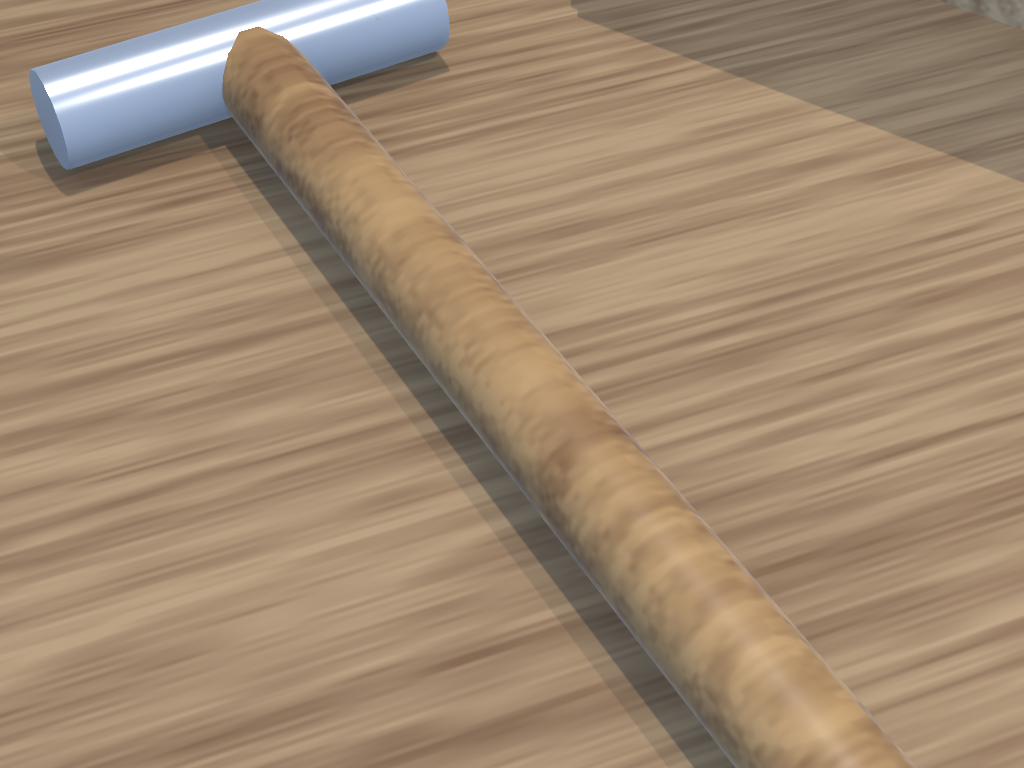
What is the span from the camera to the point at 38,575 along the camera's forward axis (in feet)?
1.159

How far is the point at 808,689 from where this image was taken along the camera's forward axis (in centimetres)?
30.2

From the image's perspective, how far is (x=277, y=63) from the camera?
43.9 centimetres

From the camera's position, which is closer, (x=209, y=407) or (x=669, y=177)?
(x=209, y=407)

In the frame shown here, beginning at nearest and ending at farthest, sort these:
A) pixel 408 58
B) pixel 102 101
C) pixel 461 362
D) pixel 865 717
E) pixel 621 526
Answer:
1. pixel 865 717
2. pixel 621 526
3. pixel 461 362
4. pixel 102 101
5. pixel 408 58

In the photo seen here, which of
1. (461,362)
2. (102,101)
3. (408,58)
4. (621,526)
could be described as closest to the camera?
(621,526)

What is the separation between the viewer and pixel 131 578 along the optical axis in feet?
1.157

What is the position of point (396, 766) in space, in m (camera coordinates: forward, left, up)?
(0.321, 0.022, -0.071)

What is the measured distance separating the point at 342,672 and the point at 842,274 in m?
0.163

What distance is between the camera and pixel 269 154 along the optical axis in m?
0.430

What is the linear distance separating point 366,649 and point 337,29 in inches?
7.44

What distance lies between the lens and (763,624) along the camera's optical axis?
31.2cm

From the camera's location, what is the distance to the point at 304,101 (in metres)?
0.427

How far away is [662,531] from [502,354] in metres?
0.058

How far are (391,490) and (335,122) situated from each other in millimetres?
102

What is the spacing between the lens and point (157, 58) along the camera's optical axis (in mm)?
441

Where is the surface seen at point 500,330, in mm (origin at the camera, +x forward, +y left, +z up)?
(368, 2, 11)

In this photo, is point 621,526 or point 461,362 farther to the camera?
point 461,362

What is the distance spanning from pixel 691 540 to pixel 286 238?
0.152 m

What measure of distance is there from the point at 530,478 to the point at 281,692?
6.5cm

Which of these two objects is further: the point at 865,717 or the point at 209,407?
the point at 209,407

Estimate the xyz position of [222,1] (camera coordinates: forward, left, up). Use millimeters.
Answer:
(506, 85, 113)

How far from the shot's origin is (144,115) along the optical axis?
44.0 cm
